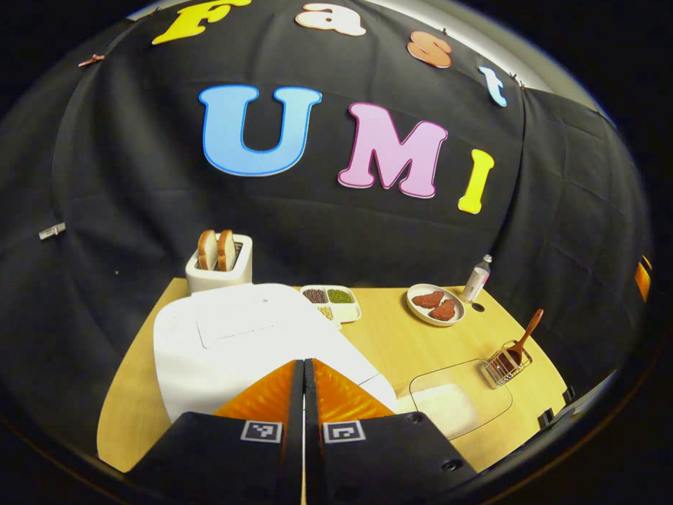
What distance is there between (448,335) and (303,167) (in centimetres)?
66.2

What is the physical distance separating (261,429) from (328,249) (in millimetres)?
670

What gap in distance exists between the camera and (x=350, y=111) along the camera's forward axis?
545 millimetres

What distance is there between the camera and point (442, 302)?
71.3 cm

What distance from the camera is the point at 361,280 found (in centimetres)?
80.9

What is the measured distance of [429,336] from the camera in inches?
21.54

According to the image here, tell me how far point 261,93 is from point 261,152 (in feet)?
0.65

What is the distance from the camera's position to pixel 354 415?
7.7cm

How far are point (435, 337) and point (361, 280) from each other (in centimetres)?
35.3

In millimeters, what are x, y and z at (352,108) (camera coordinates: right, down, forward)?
(63, -462, 541)

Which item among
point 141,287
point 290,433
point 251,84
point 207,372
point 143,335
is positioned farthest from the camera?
point 141,287

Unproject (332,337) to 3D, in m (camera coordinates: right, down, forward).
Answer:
(-0.003, 0.114, 0.256)

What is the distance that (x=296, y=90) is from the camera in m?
0.48

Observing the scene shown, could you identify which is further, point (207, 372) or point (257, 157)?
point (257, 157)

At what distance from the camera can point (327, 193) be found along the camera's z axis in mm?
640

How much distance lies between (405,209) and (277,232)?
1.361 ft

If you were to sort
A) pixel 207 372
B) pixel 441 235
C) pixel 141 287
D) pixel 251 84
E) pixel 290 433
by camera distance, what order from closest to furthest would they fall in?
pixel 290 433, pixel 207 372, pixel 251 84, pixel 141 287, pixel 441 235

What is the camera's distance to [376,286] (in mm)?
838

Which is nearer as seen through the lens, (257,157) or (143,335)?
(143,335)

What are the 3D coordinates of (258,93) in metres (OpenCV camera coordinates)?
(-0.180, -0.481, 0.449)

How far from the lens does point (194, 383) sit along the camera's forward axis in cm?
15.3

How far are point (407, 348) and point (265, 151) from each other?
0.66 metres
